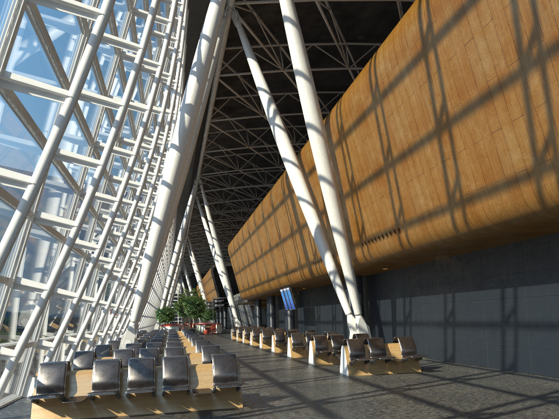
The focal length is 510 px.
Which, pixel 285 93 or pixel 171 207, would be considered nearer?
pixel 171 207

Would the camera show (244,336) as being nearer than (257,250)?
Yes

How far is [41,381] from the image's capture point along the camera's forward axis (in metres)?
7.65

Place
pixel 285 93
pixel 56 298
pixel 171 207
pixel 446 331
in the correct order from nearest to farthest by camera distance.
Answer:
pixel 56 298, pixel 446 331, pixel 171 207, pixel 285 93

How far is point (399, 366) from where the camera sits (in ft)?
40.1

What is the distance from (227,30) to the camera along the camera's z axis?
2416 centimetres

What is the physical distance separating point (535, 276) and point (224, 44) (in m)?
18.9

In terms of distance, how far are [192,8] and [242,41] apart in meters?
2.35

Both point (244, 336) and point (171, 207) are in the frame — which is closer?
point (171, 207)

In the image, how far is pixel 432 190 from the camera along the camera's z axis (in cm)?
1175

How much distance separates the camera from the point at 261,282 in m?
34.2

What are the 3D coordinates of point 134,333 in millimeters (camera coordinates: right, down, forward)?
(-4467, 3818, 15401)

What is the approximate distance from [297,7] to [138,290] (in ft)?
60.2

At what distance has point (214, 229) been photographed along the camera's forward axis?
47.9 metres

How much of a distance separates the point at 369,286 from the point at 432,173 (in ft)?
32.0

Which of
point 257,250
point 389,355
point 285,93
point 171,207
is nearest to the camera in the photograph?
point 389,355

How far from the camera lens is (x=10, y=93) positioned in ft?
21.1

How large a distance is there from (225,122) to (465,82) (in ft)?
108

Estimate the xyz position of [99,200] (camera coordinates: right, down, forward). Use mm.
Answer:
(-3954, -193, 11270)

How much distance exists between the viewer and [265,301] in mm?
45296

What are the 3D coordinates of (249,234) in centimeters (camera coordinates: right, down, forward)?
(-200, 167, 3399)

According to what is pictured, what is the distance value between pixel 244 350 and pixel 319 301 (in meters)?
6.36

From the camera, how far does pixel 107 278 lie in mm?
13455
